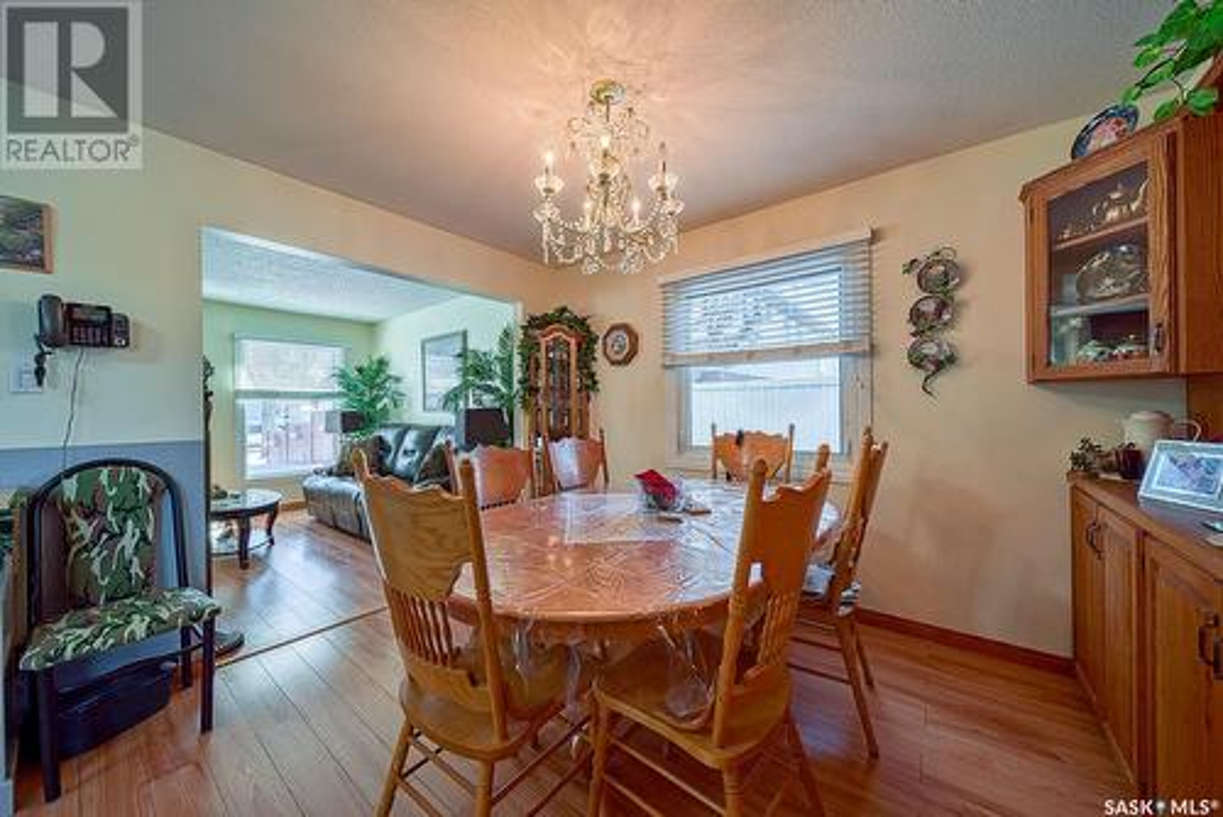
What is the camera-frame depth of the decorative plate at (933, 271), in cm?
227.9
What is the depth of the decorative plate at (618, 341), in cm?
355.3
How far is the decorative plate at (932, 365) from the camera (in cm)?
230.5
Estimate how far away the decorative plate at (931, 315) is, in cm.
230.5
